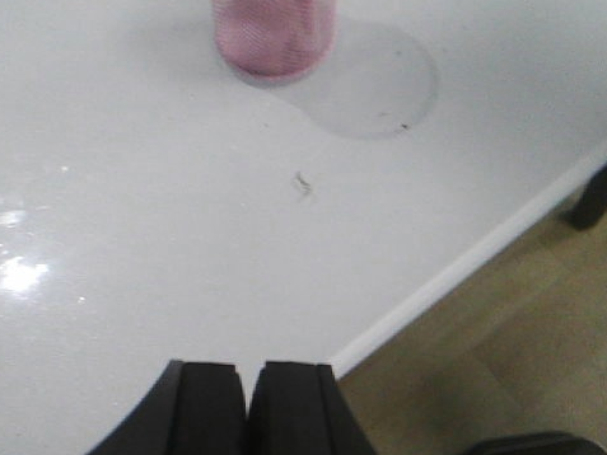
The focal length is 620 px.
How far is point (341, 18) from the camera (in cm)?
42.5
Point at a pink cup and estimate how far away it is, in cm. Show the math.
Location: (272, 33)
Edge pixels: (215, 34), (334, 34)
Size in pixels = 334 - 215 = 119 px
True size: about 7.5 cm
Distance = focal length * true size / size in pixels = 620 * 7.5 / 119 = 39.1 cm
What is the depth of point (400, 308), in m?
0.346
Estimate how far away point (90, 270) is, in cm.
36.5
